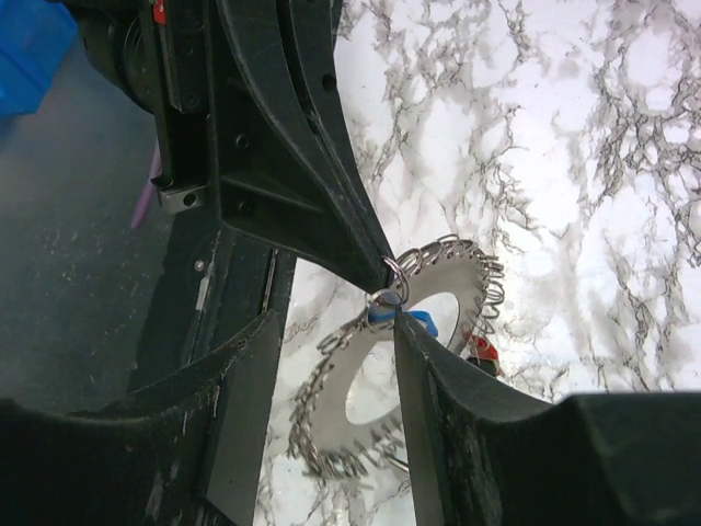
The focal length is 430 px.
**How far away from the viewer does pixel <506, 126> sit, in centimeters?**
~44.6 centimeters.

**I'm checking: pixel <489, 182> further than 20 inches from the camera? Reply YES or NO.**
NO.

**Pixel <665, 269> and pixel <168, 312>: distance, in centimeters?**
~46.3 centimeters.

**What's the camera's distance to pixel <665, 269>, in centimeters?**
~35.5 centimeters.

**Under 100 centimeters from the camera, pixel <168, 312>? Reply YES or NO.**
YES.

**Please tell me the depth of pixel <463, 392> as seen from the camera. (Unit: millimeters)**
~79 millimeters.

